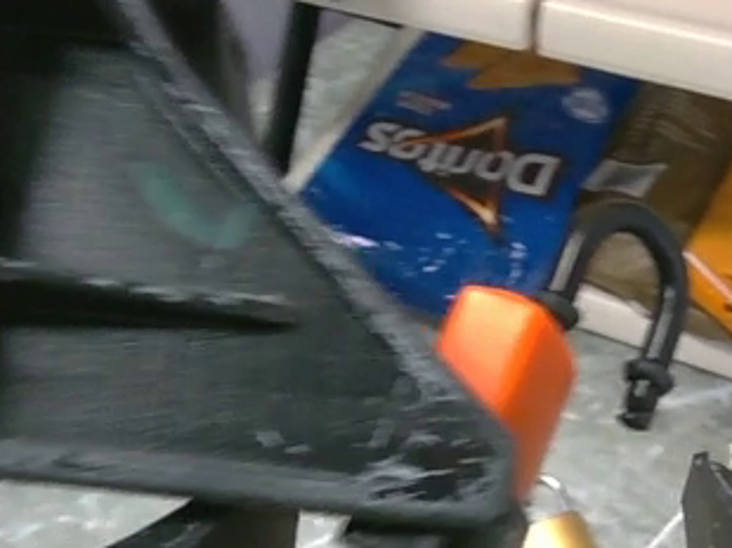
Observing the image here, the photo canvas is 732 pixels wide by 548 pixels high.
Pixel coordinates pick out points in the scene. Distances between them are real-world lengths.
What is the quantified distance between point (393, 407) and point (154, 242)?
0.123 feet

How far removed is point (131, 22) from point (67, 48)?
13 mm

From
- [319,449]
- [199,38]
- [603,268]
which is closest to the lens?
[319,449]

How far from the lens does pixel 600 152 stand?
0.591 metres

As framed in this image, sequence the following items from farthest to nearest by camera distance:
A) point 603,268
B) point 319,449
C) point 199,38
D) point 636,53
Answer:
point 603,268, point 636,53, point 199,38, point 319,449

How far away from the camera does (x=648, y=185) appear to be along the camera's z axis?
1.848 feet

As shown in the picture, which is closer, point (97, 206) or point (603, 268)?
point (97, 206)

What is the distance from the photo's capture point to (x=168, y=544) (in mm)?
107

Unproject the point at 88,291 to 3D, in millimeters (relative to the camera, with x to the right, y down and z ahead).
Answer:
(-33, 2, 120)

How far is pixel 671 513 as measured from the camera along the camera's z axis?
48.2 centimetres

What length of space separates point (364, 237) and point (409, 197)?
0.039 meters

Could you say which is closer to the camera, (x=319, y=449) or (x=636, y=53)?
(x=319, y=449)

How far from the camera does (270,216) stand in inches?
4.92

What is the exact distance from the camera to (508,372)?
0.412ft

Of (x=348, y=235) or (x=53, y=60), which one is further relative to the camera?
(x=348, y=235)

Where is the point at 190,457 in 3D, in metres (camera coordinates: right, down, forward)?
(-0.021, 0.023, 0.117)

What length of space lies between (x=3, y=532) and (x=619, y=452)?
1.214 feet

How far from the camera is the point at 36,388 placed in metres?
0.122

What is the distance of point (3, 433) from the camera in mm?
120

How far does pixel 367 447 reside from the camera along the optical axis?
11.6cm

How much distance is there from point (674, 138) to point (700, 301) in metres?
0.141

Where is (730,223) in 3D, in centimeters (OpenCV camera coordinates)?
(21.2, -3.1, 52.3)

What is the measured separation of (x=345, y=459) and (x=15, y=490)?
53.9 centimetres
